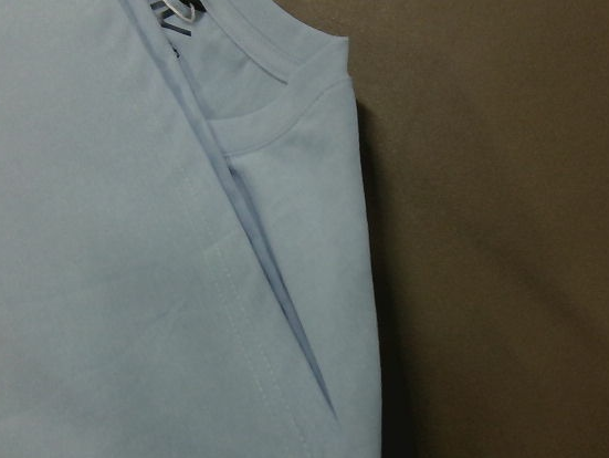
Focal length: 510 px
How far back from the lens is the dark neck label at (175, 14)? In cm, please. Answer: around 25.7cm
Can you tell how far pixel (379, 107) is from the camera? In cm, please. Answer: around 22.1cm
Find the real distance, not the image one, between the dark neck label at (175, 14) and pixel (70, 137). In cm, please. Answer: around 8.0cm
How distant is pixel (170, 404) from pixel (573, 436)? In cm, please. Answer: around 15.7cm
